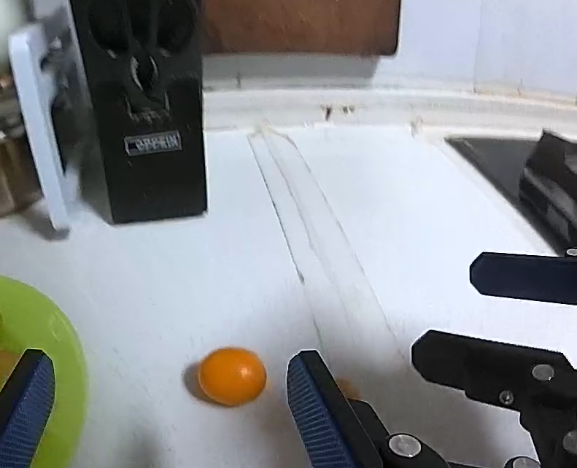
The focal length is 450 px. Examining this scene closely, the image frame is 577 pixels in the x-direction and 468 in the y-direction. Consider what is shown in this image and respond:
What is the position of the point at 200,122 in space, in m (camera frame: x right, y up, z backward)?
(-0.065, 0.086, -0.331)

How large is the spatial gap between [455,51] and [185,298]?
490 millimetres

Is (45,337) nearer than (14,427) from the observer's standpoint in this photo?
No

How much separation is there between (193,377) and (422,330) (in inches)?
6.02

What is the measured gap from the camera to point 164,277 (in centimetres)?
30.7

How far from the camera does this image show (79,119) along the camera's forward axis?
15.72 inches

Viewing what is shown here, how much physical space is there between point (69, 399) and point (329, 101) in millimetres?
446

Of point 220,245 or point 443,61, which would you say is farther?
point 443,61

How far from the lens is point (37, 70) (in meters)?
0.250

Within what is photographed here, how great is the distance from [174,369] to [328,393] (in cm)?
17.1

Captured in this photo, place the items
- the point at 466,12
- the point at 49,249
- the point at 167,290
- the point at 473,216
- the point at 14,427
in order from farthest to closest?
the point at 466,12, the point at 473,216, the point at 49,249, the point at 167,290, the point at 14,427

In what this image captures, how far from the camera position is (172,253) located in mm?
330

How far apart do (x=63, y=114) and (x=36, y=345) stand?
0.659 ft

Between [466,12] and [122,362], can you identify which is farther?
[466,12]

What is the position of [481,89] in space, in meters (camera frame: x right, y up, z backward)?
(0.291, 0.204, -0.591)

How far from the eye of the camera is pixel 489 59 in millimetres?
565

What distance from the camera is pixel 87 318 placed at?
0.268 m

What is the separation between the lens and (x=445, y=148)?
53.1 cm

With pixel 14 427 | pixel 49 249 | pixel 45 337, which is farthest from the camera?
pixel 49 249

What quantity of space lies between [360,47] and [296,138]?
13.3cm

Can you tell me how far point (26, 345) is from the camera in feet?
0.744

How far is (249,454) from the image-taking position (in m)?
0.208

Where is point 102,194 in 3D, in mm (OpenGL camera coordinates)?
(-171, 38, -389)
